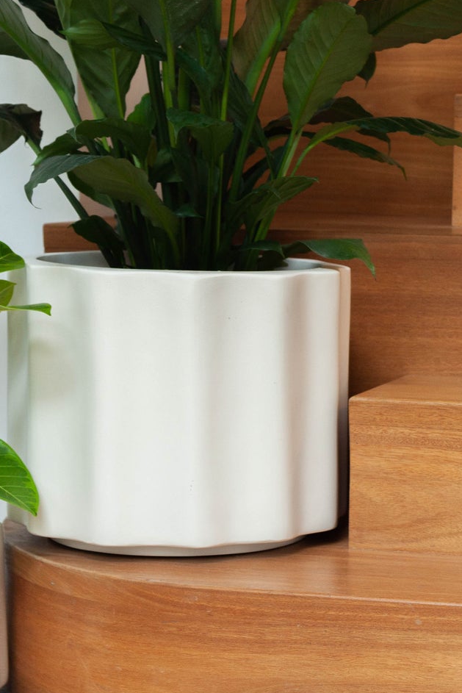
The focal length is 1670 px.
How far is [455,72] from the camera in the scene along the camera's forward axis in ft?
7.66

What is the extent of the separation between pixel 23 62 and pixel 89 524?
721mm

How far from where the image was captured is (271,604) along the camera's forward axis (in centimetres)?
177

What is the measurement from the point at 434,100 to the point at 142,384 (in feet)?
2.43

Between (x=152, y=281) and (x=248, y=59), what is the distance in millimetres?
289

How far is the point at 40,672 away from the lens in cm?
194

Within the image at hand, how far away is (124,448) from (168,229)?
25 centimetres

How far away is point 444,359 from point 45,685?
63 cm

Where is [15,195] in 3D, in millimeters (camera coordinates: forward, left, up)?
(2328, 300, 210)

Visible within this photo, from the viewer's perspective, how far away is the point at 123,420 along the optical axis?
184 centimetres

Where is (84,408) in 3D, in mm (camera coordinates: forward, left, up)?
(1858, 162, -69)

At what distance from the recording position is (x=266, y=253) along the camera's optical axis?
2.02 metres

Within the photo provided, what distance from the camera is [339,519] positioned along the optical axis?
2072 mm

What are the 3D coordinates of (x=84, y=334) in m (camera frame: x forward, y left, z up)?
(1.85, 0.16, 0.01)

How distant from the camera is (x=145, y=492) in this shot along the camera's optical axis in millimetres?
1856

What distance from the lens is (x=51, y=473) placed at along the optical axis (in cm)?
190

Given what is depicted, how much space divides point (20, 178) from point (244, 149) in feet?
1.66

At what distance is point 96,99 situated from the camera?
2.02 m
